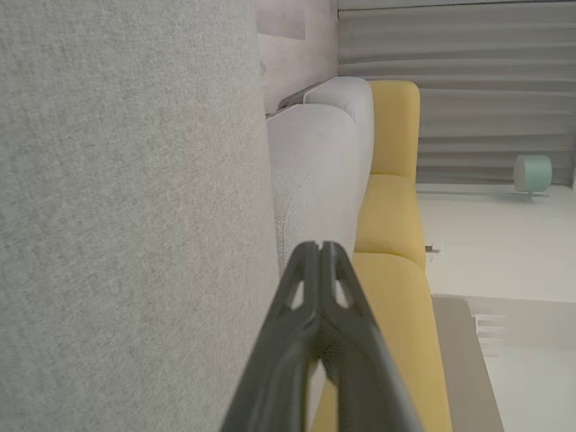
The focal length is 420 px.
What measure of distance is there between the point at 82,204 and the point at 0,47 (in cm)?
6.3

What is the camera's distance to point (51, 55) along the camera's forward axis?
164 mm

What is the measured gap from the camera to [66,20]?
6.57 inches

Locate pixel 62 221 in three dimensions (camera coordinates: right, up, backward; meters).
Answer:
(-0.091, -0.002, -0.174)

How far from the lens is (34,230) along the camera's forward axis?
0.544ft

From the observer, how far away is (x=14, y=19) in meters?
0.152

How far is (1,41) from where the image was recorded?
0.490ft

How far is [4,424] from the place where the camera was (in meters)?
0.153

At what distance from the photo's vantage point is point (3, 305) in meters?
0.155

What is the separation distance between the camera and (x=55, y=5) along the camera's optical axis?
0.163 metres

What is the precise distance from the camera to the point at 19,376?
0.522 feet

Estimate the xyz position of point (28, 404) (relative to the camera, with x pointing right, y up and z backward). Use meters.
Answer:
(-0.099, -0.072, -0.162)

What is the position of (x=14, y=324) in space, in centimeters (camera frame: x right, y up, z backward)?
(-10.2, -4.1, -15.9)
